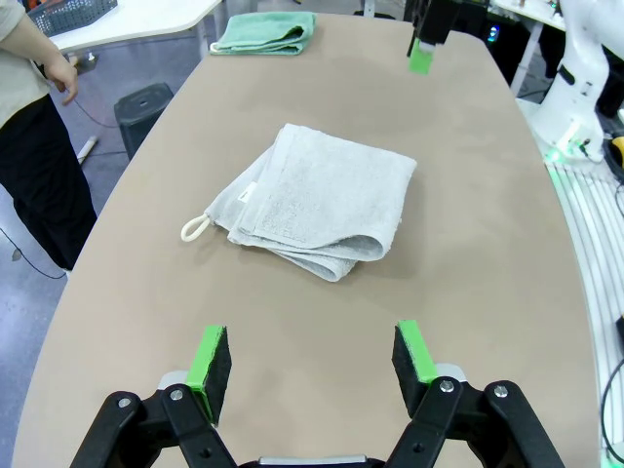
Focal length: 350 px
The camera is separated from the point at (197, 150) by 45 centimetres.
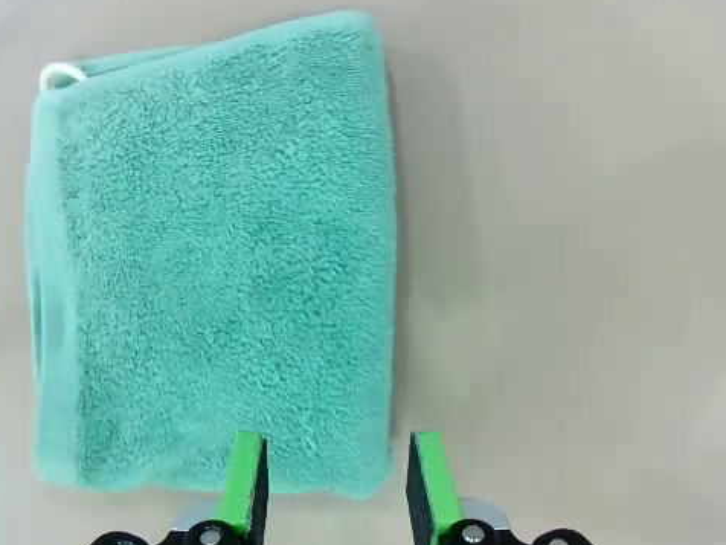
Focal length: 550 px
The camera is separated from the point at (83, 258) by 23 centimetres.
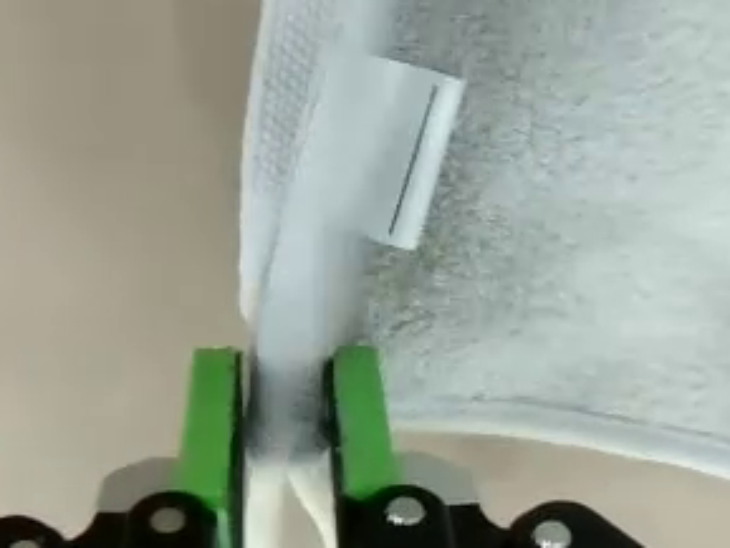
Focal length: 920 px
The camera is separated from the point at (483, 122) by 16 centimetres.
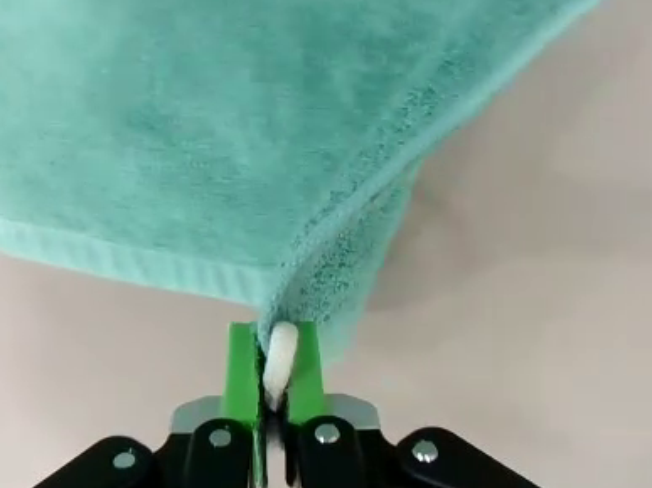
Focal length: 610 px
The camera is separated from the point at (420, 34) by 21 centimetres.
